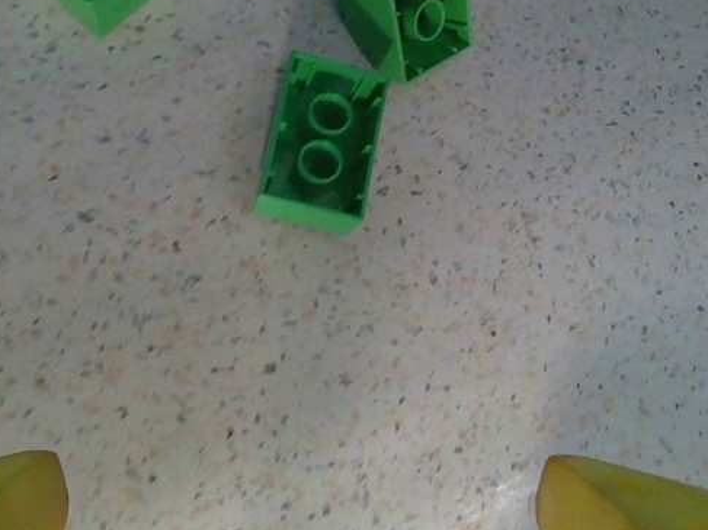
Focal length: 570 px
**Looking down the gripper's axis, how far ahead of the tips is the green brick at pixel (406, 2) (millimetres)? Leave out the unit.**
138

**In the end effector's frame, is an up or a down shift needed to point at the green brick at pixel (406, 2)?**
up

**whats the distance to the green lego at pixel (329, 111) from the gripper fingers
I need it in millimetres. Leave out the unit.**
122

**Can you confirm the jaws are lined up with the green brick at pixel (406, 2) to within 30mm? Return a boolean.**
False

